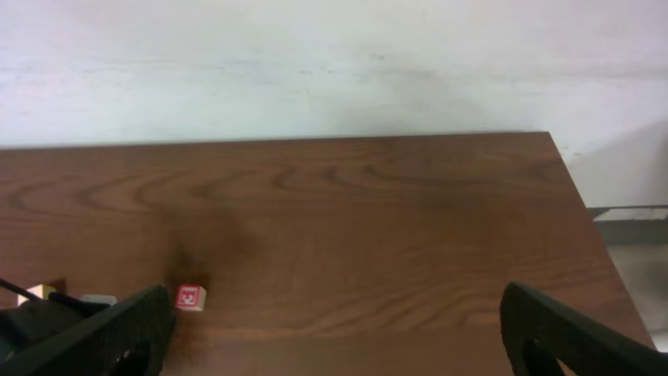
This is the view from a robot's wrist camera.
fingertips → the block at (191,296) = 44.4 centimetres
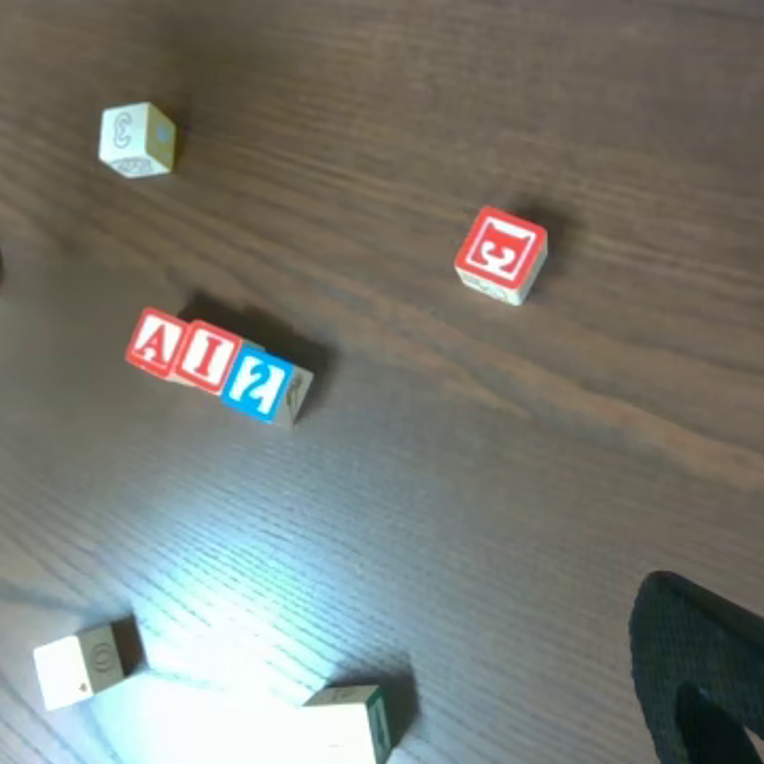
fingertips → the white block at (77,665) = 29.5 centimetres
